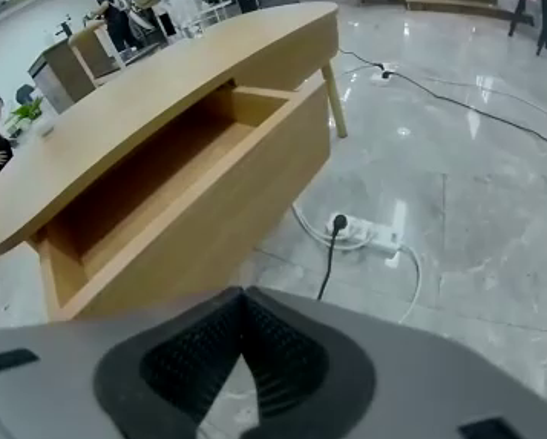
I want to know how far pixel (x=305, y=131) is from the camera. Reply in plain English.
=> 27.5 centimetres, roughly.
How far off is pixel (x=196, y=46) from whoever took this picture? Reply in plain English.
=> Close to 43.6 centimetres.
Can you tell how far pixel (x=385, y=201) is from the camera? Reply in plain English.
=> Depth: 62.6 centimetres.
